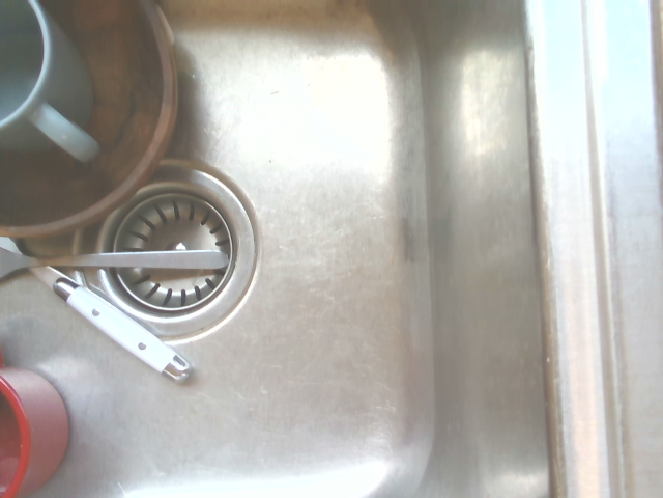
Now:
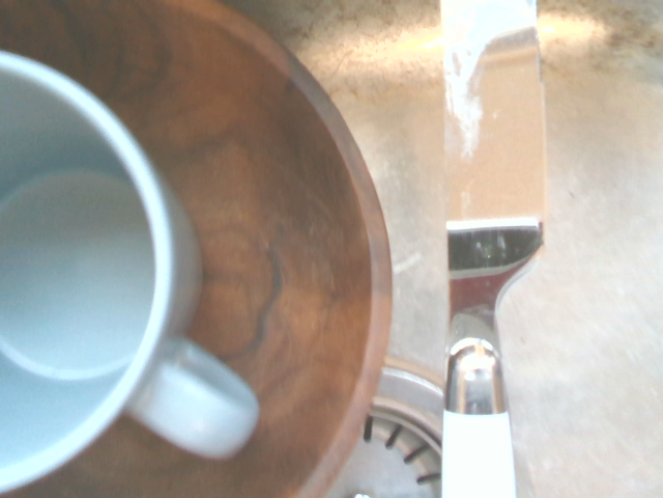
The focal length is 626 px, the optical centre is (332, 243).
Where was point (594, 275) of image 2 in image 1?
[313, 128]
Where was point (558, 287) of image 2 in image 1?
[293, 133]
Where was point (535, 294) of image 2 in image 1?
[279, 135]
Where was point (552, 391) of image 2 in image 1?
[281, 189]
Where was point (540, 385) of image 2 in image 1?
[275, 185]
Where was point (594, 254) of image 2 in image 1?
[314, 117]
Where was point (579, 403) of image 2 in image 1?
[295, 197]
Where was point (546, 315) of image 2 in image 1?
[284, 148]
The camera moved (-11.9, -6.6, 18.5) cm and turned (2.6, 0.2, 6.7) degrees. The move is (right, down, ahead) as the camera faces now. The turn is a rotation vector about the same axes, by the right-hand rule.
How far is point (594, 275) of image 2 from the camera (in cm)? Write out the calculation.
In image 1: (313, 128)
Lens distortion: small
With the camera's turn undone = (313, 128) rotated by (-2.6, -0.2, -6.7) degrees = (299, 160)
Disparity in x = 299 - 594 = -295 px
Pixels from centre = 299 - 332 = -33 px
Depth = (focal length * move right - pixels from centre * move ahead) / disparity = (626 * (-11.9) - (-33) * 18.5) / (-295) = (-7449.4 - (-610.5)) / (-295) = -6838.9 / (-295) = 23.2 cm
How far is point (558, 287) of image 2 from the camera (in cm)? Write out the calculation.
In image 1: (293, 133)
Lens distortion: small
With the camera's turn undone = (293, 133) rotated by (-2.6, -0.2, -6.7) degrees = (280, 167)
Disparity in x = 280 - 558 = -278 px
Pixels from centre = 280 - 332 = -52 px
Depth = (focal length * move right - pixels from centre * move ahead) / disparity = (626 * (-11.9) - (-52) * 18.5) / (-278) = (-7449.4 - (-962)) / (-278) = -6487.4 / (-278) = 23.3 cm
